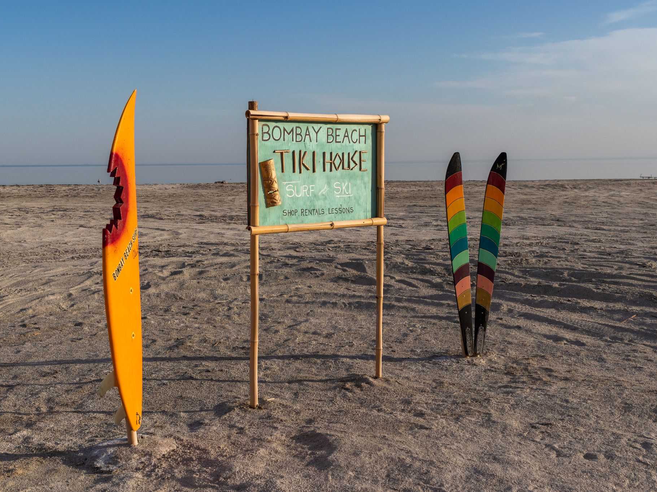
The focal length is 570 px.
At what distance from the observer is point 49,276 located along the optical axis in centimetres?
779

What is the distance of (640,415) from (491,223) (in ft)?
6.49

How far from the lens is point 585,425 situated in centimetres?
352

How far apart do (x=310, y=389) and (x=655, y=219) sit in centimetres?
1219

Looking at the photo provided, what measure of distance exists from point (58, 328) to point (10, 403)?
1937 mm

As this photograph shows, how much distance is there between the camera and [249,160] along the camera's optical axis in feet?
12.1

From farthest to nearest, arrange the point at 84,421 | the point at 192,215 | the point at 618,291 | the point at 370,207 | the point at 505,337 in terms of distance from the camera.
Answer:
the point at 192,215 > the point at 618,291 > the point at 505,337 > the point at 370,207 > the point at 84,421

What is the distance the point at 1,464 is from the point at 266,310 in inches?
142

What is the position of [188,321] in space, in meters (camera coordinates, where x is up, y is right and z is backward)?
(-0.81, -1.50, -6.12)

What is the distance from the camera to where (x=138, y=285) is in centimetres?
321

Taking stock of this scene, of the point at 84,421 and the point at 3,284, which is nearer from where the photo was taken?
the point at 84,421

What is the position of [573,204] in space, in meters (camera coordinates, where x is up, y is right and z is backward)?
(1.26, 7.42, -17.22)

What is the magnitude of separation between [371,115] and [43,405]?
3093mm

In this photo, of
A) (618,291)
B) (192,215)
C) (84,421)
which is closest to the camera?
(84,421)

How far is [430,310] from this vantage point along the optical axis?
653cm

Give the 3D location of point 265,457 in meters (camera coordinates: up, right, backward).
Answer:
(-1.16, -0.34, -3.11)

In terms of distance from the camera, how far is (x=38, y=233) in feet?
39.6

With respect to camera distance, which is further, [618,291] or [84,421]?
[618,291]

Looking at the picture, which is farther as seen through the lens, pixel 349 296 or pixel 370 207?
pixel 349 296

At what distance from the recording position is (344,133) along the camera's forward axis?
162 inches

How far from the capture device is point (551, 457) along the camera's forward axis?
3.09m

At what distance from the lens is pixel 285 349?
17.1 feet

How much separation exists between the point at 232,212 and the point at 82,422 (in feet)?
43.1
